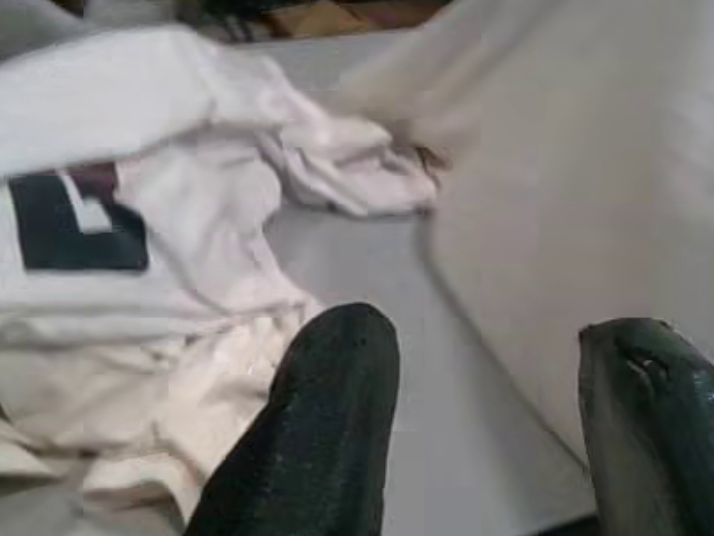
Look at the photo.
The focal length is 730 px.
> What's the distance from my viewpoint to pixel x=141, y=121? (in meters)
0.397
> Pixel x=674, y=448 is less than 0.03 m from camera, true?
nope
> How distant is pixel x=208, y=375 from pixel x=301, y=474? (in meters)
0.232
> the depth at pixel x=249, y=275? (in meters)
0.355
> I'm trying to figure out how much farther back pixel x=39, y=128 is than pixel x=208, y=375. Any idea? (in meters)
0.082
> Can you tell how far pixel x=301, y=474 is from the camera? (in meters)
0.064
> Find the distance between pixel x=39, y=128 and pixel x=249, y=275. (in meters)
0.126
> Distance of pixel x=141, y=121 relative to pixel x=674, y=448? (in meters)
0.373
